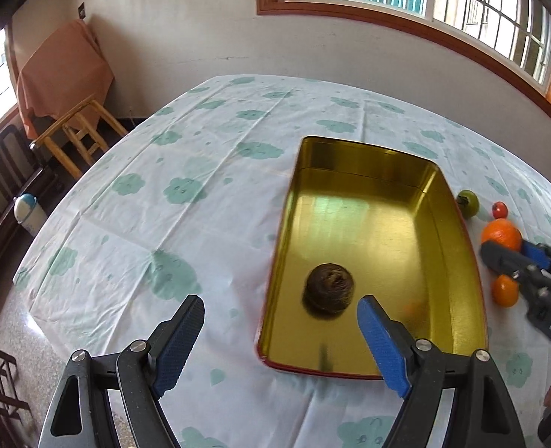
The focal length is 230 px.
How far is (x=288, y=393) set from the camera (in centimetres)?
13.6

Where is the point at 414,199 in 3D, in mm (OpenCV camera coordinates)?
(176, -34, 257)

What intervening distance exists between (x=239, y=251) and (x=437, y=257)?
0.209 m

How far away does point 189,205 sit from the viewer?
254mm

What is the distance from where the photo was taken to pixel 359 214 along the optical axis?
0.242 metres

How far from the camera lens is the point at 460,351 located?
127 millimetres

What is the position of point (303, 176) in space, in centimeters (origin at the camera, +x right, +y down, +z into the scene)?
(3.3, -5.7, 27.3)

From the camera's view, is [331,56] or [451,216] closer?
[451,216]

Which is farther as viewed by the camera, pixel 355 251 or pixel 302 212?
pixel 302 212

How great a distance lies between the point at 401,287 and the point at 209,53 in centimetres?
139.4

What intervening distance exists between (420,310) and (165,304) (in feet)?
0.760

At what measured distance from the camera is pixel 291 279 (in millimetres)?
196

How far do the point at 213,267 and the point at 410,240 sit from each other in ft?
0.670

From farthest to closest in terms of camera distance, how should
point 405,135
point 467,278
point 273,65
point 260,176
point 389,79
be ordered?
point 273,65
point 389,79
point 405,135
point 260,176
point 467,278

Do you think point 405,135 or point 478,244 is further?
point 405,135

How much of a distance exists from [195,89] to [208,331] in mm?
604

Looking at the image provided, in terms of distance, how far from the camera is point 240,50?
3.097ft

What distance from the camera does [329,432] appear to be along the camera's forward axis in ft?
0.375

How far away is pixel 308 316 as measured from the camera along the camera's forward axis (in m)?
0.175

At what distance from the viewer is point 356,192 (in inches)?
10.30

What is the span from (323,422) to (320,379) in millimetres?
36

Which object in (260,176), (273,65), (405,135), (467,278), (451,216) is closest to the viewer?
(467,278)

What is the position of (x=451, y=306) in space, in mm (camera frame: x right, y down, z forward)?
(170, 77, 164)
